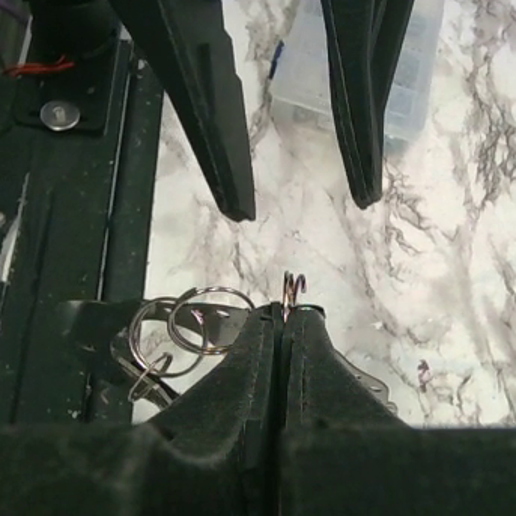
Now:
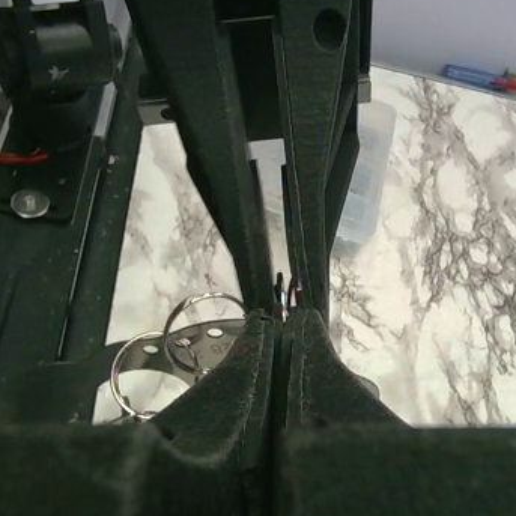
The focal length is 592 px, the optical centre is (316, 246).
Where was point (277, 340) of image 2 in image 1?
on the gripper
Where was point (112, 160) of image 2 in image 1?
[141, 65]
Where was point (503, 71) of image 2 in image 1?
out of view
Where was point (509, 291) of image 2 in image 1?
out of view
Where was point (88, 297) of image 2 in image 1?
[126, 209]
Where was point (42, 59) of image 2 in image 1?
out of view
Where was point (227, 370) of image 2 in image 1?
on the gripper
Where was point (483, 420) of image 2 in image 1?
out of view
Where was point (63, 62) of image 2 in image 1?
out of view
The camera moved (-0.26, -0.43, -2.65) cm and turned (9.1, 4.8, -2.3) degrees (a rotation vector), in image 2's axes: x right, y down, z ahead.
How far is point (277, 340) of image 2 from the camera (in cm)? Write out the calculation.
Match in image 1: it moves with the camera, so can't triangulate
Depth ~ 11.7 cm
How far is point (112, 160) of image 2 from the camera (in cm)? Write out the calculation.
Match in image 1: (141, 65)
Lens distortion: small
With the camera's turn undone = (141, 65) rotated by (-9.1, -4.8, 2.3) degrees = (99, 153)
Parallax in x = 99 - 112 = -13 px
Pixels from centre = 99 - 316 = -217 px
Depth = (focal length * move right - pixels from centre * move ahead) / parallax = (592 * (-0.26) - (-217) * (-2.65)) / (-13) = (-153.92 - 575.05) / (-13) = -728.97 / (-13) = 56.1 cm
